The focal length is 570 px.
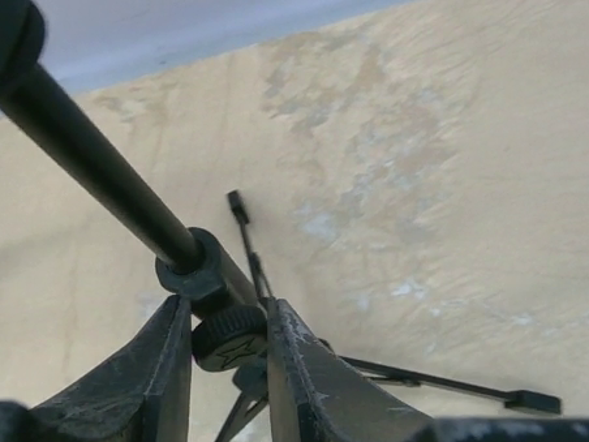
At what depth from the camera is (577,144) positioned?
32.1 cm

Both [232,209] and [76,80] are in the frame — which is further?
[76,80]

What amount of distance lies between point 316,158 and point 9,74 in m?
0.284

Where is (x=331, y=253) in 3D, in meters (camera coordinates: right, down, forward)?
(0.020, 0.018, 0.317)

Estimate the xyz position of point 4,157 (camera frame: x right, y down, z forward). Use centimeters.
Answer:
(-21.4, -4.8, 39.8)

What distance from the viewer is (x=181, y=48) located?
1.365 ft

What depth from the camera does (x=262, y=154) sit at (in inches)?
14.03

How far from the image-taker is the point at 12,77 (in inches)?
2.72

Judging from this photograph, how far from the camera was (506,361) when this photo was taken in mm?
277

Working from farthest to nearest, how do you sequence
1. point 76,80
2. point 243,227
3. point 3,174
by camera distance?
point 76,80, point 3,174, point 243,227

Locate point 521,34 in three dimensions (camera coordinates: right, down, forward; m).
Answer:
(0.136, -0.112, 0.361)

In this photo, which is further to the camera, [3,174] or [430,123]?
[3,174]

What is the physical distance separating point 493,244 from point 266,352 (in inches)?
7.47

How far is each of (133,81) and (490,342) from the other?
29.4 centimetres

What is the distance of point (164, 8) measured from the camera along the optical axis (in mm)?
402

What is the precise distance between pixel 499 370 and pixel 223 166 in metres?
0.195

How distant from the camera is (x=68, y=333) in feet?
1.062

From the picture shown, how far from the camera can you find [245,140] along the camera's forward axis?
364 millimetres

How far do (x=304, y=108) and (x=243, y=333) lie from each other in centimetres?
24.6

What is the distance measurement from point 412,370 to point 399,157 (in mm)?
124

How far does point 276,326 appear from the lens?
130 mm

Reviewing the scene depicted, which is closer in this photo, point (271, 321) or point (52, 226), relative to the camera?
point (271, 321)

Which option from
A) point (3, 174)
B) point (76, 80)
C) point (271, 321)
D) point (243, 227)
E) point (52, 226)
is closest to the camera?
point (271, 321)
